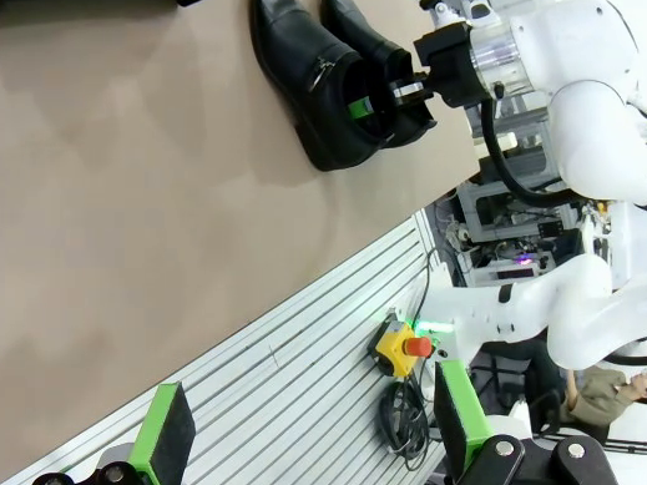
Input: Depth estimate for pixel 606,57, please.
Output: 365 millimeters
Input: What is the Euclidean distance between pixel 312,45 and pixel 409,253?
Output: 552 millimeters
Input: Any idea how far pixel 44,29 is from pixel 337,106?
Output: 330 millimeters
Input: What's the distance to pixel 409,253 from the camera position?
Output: 956 millimeters
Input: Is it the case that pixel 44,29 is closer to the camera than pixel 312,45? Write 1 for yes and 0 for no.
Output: 1
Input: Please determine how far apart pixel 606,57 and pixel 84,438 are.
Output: 703 millimeters
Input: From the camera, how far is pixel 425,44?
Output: 472 millimeters
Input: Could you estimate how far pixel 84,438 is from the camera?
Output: 448 millimeters
